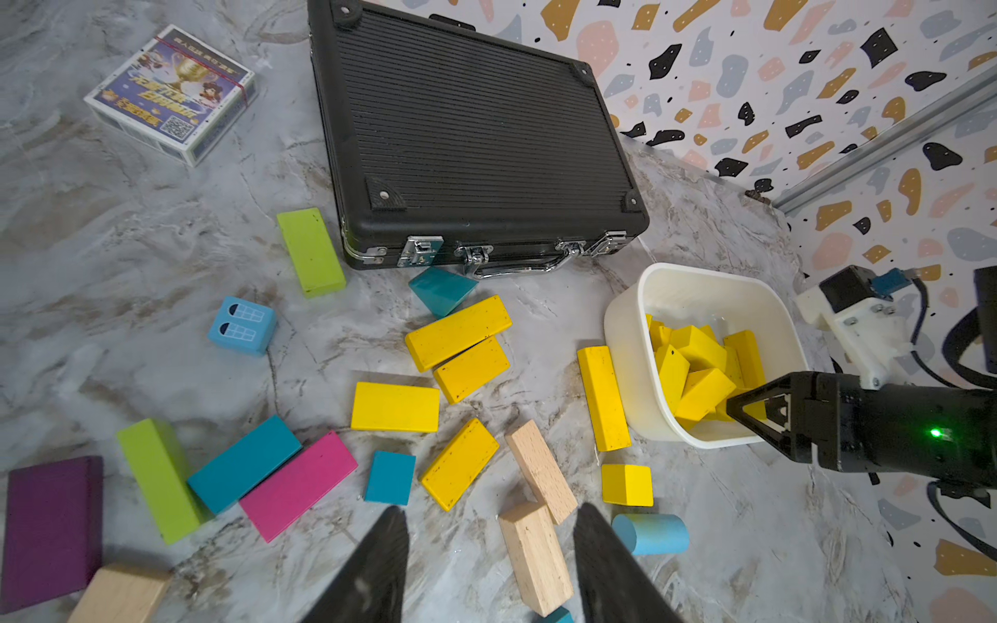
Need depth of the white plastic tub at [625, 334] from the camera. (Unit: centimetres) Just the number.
33

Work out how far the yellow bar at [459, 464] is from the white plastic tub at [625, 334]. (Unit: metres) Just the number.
0.19

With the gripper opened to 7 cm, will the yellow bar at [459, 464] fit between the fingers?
Yes.

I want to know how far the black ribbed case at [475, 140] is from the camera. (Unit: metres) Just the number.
0.29

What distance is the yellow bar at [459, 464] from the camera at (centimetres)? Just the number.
26

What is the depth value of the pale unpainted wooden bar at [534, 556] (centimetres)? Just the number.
24

